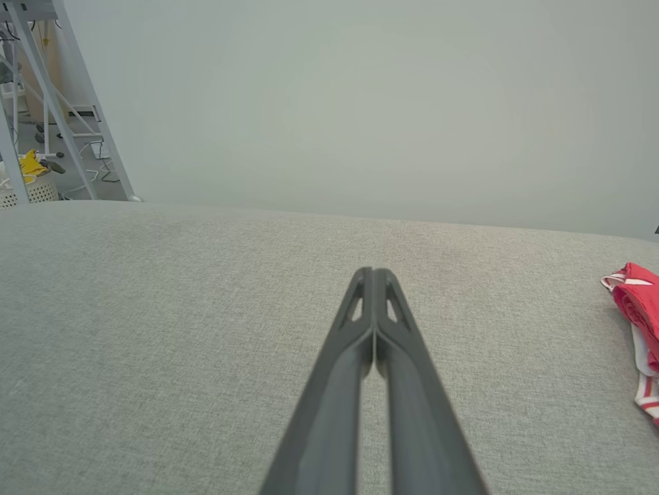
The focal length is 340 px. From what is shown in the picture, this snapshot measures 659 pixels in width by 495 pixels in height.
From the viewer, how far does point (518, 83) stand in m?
0.501

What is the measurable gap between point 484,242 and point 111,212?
0.533 metres

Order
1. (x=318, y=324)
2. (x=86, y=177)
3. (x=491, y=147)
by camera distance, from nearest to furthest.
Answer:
1. (x=318, y=324)
2. (x=491, y=147)
3. (x=86, y=177)

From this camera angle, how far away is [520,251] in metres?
0.377

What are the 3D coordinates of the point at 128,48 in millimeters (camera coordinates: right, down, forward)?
(-389, -384, 670)

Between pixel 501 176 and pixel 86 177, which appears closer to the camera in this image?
pixel 501 176

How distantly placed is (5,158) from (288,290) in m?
1.297

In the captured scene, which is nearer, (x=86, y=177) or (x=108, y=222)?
(x=108, y=222)

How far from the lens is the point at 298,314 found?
0.986 feet

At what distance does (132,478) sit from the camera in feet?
0.675

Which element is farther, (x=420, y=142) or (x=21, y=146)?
(x=21, y=146)

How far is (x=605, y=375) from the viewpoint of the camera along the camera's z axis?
22.9 centimetres

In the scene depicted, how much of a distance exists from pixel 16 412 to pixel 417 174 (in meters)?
0.605

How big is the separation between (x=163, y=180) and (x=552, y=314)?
837mm

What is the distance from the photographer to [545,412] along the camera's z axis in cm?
21.0

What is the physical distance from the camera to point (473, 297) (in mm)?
307

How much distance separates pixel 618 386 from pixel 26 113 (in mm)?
3528

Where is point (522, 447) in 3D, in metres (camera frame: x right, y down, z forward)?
(0.119, 0.124, 0.195)

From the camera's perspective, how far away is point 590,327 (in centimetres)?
26.7

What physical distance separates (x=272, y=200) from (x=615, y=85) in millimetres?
653

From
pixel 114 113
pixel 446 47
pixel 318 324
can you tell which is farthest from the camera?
pixel 114 113

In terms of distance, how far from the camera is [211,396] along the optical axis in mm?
242

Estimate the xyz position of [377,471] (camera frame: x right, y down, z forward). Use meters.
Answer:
(0.028, 0.131, 0.193)
